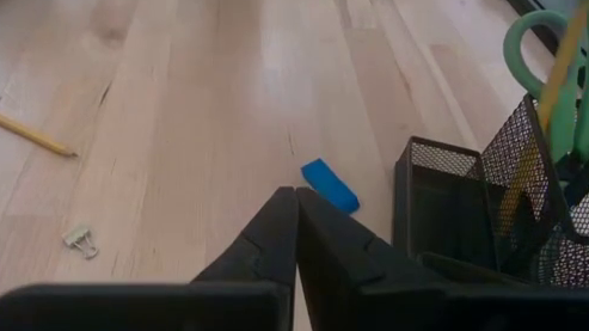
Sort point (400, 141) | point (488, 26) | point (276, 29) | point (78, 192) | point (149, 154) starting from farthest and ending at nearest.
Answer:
point (488, 26) → point (276, 29) → point (400, 141) → point (149, 154) → point (78, 192)

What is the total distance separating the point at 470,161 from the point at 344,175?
94 millimetres

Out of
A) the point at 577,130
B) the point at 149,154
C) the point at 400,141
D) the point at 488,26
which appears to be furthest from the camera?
the point at 488,26

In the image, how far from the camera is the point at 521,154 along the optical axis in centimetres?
25.4

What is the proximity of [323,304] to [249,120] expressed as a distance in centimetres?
27.2

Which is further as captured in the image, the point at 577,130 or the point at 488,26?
the point at 488,26

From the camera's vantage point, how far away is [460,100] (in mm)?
389

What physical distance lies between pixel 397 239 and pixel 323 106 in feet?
0.464

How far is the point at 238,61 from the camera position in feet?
1.254

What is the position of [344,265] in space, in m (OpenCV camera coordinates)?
(0.008, 0.017, 0.066)

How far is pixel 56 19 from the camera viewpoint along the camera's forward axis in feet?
1.276

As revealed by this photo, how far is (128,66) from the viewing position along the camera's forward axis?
14.10 inches

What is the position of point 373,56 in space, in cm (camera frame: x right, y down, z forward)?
(8.4, -11.7, 41.5)

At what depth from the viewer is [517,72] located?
0.234 m

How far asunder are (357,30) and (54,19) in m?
0.338

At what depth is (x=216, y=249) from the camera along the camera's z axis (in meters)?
0.261

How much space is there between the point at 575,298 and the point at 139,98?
348 mm

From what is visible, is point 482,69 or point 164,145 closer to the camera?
point 164,145

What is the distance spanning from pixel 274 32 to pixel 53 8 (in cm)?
25.1

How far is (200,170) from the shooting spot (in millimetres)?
298

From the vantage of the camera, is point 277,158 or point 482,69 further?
point 482,69

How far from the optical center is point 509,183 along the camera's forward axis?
0.869 ft

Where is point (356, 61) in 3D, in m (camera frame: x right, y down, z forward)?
(0.065, -0.110, 0.407)
